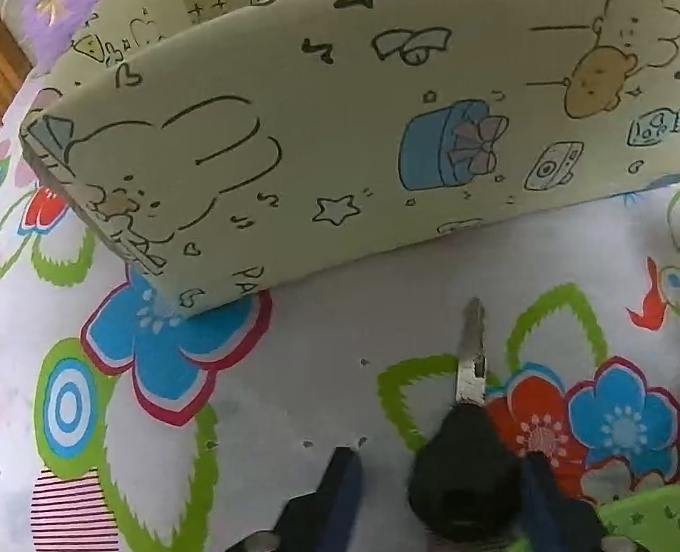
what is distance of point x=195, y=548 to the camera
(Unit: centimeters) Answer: 11.7 cm
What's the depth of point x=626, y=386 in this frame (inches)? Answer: 4.4 in
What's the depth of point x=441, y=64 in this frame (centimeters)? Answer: 8.4 cm
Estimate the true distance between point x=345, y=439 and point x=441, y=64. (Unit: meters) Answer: 0.104 m
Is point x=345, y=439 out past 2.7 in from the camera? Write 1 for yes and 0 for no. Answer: 1
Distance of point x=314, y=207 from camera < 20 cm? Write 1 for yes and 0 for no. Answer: 1
